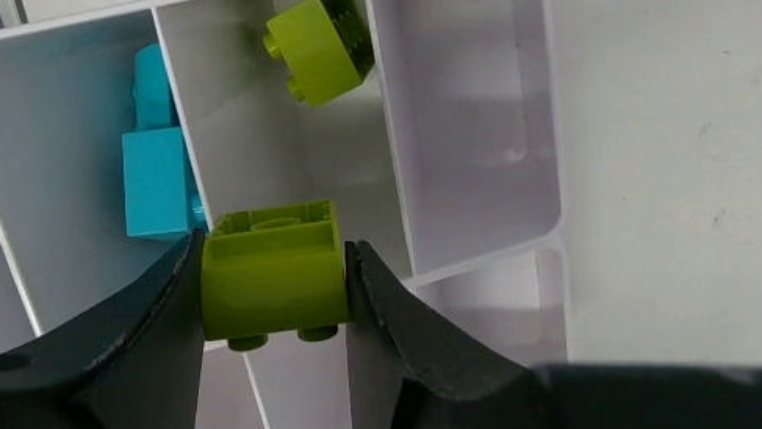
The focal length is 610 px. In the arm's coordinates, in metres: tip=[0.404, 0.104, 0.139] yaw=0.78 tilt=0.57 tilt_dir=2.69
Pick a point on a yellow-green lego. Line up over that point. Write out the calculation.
Yellow-green lego: at (271, 262)
Where the gripper would land: (278, 248)
Error right in the picture ~ 0.003 m
Error up in the picture ~ 0.006 m (as if seen from straight overhead; perspective puts the point's pixel below the landing spot)
Picture right, in the arm's axes = (cos(yaw), sin(yaw)) = (cos(0.78), sin(0.78)) = (0.711, 0.703)
Picture up, in the arm's axes = (-sin(yaw), cos(yaw)) = (-0.703, 0.711)
Move = error right * picture right + error up * picture up = 0.003 * (0.711, 0.703) + 0.006 * (-0.703, 0.711) = (-0.002, 0.006) m
Goal = tip + move = (0.404, 0.104) + (-0.002, 0.006) = (0.402, 0.110) m
Distance to move = sqrt((-0.002)**2 + 0.006**2) = 0.006 m
Lined up already (within 0.02 m)? 0.006 < 0.02, so yes
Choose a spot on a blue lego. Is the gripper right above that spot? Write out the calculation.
Blue lego: at (165, 210)
Where the gripper would land: (278, 248)
Error right in the picture ~ -0.042 m
Error up in the picture ~ -0.004 m
Picture right, in the arm's axes = (cos(yaw), sin(yaw)) = (cos(0.78), sin(0.78)) = (0.711, 0.703)
Picture up, in the arm's axes = (-sin(yaw), cos(yaw)) = (-0.703, 0.711)
Move = error right * picture right + error up * picture up = -0.042 * (0.711, 0.703) + (-0.004) * (-0.703, 0.711) = (-0.027, -0.032) m
Goal = tip + move = (0.404, 0.104) + (-0.027, -0.032) = (0.377, 0.072) m
Distance to move = sqrt((-0.027)**2 + (-0.032)**2) = 0.042 m
Lined up (within 0.02 m)? 0.042 >= 0.02, so no
